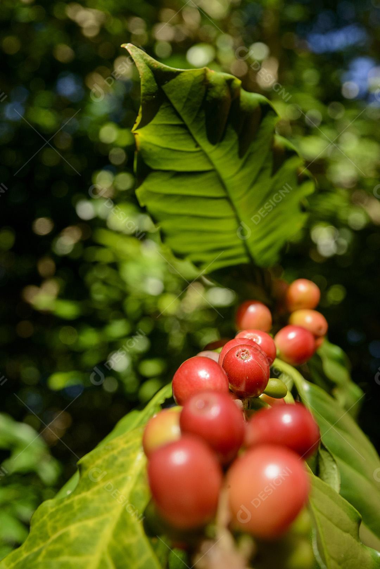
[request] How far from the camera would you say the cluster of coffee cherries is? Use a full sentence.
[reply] From the lens, the cluster of coffee cherries is about 4.1in away.
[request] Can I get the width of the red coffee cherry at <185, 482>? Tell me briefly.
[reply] The width of the red coffee cherry at <185, 482> is 0.5in.
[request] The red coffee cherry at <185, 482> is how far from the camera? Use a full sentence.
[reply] In camera coordinates, the red coffee cherry at <185, 482> has a depth of 3.8in.
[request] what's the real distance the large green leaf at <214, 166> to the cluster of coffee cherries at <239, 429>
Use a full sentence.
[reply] The real-world distance between the large green leaf at <214, 166> and the cluster of coffee cherries at <239, 429> is approximately 3.4in.
